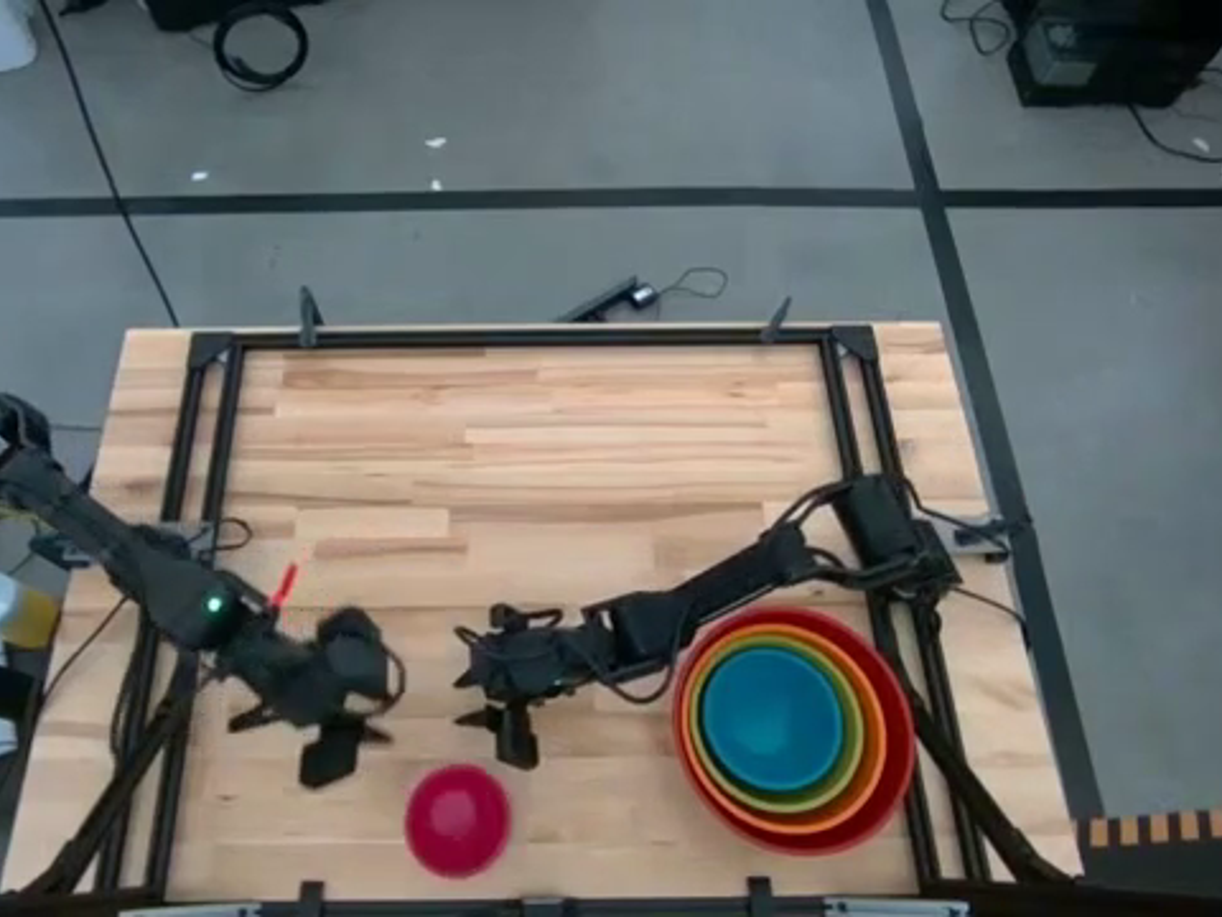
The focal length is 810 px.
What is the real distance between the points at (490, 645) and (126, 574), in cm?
35.5
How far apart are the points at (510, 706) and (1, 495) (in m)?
0.52
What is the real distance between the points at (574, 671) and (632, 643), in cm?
6.7
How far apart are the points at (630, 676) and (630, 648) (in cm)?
2.7
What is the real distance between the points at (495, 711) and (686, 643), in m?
0.23
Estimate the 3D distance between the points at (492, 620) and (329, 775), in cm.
25.3
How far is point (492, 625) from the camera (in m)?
0.92
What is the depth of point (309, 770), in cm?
75.7
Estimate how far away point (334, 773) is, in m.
0.75
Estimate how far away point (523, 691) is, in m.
0.85
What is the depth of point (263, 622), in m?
0.72
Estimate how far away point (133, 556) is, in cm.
69.3
